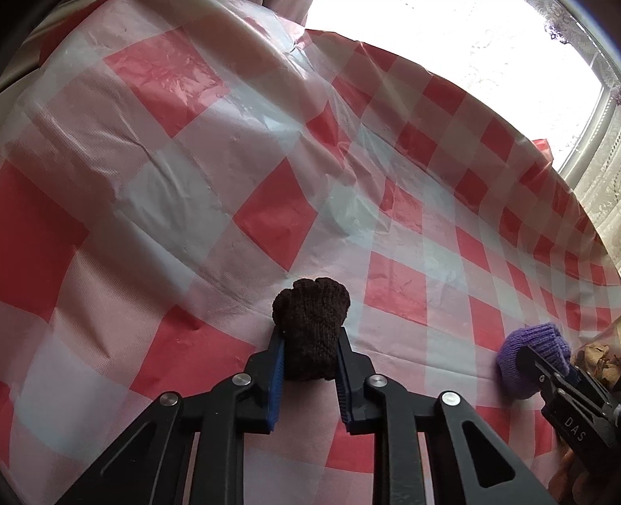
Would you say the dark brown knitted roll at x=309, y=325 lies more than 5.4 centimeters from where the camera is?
yep
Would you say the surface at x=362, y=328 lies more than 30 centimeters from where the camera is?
nope
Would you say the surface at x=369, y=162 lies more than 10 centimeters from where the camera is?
yep
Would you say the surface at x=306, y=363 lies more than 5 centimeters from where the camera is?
yep
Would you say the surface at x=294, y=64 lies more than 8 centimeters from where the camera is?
yep
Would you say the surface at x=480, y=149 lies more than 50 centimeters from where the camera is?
nope
